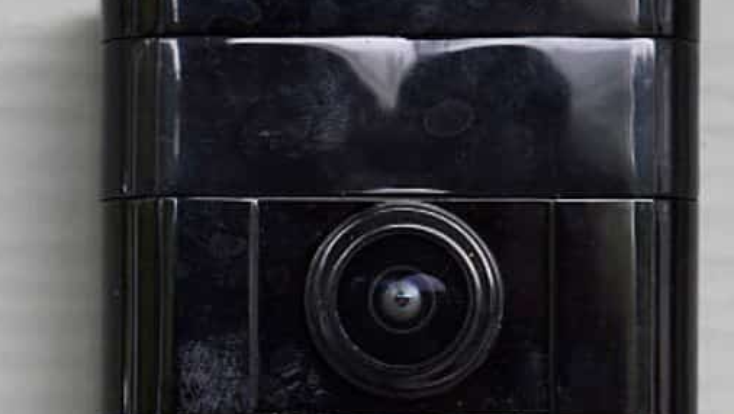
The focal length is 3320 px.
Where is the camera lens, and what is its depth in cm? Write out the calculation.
Position in the image: (403, 299)
Edge pixels: (311, 268), (496, 330)
Size in pixels = sqrt((496 - 311)^2 + (330 - 268)^2) = 195 px
Real size ≈ 2.0 cm
Depth = focal length * real size / size in pixels = 3320 * 2.0 / 195 = 34.1 cm
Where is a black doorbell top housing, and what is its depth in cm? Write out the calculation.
Position in the image: (421, 130)
Edge pixels: (103, 188), (694, 198)
Size in pixels = sqrt((694 - 103)^2 + (198 - 188)^2) = 591 px
Real size ≈ 6.0 cm
Depth = focal length * real size / size in pixels = 3320 * 6.0 / 591 = 33.7 cm
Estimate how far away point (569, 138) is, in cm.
33.8
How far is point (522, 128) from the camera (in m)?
0.338
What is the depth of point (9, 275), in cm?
35.5
